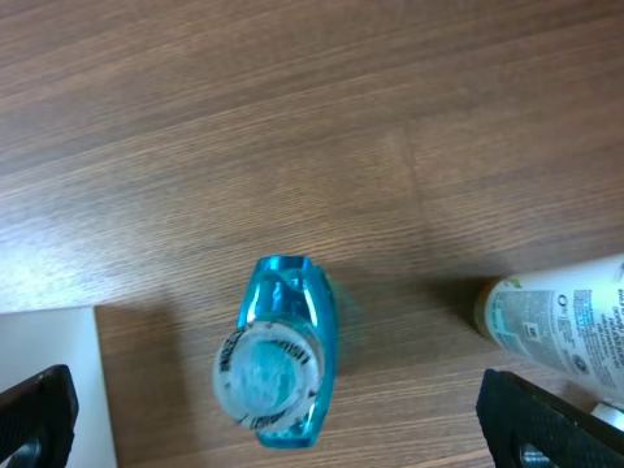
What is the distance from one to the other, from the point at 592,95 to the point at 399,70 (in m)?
0.131

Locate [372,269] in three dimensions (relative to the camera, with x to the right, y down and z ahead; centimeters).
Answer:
(4.1, 2.5, 29.4)

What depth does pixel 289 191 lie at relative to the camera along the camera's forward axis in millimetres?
304

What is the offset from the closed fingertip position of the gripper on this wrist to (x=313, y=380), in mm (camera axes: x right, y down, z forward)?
(6, 7, 25)

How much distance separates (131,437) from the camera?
0.952 ft

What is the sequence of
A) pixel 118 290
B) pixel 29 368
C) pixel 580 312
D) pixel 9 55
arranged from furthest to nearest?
1. pixel 9 55
2. pixel 118 290
3. pixel 29 368
4. pixel 580 312

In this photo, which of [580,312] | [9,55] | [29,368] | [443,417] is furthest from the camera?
[9,55]

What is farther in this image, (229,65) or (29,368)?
(229,65)

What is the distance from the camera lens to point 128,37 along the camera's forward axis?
32.6cm

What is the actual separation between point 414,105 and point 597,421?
0.873 feet

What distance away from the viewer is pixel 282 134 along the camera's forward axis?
1.016 feet

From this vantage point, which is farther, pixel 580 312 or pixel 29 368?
pixel 29 368

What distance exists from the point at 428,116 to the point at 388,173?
5.0 cm

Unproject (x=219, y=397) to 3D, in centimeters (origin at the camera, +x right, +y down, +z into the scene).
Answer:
(-2.7, 4.7, 12.0)

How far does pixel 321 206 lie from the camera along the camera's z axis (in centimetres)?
30.2

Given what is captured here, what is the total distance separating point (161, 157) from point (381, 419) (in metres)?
0.243

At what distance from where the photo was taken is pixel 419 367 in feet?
0.934

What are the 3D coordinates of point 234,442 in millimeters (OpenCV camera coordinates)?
(-53, 143, 286)

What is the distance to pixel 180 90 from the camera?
31.9cm

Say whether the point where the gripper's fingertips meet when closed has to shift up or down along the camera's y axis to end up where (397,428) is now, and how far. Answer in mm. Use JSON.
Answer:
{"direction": "down", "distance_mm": 94}

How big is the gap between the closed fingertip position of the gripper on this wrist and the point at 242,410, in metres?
0.032

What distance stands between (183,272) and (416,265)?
16.5 centimetres

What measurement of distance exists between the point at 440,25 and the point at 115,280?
0.304 meters

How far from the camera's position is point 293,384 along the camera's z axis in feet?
0.388

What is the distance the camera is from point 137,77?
32.2 cm

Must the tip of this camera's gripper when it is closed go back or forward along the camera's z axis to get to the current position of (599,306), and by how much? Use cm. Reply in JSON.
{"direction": "forward", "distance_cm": 6.4}

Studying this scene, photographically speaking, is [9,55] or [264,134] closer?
[264,134]
